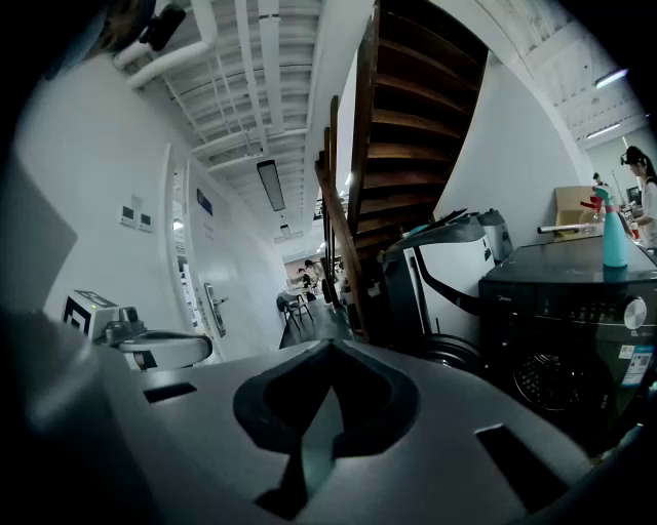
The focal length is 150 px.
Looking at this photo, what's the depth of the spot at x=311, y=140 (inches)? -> About 56.2 inches.
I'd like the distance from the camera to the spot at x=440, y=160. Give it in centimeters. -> About 124.9 centimeters.
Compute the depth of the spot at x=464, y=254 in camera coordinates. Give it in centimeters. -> About 61.7 centimeters.
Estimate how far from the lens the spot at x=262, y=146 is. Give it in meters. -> About 1.170 meters.
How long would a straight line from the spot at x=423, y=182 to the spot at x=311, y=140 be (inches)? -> About 51.0 inches.
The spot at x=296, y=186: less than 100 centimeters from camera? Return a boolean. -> False
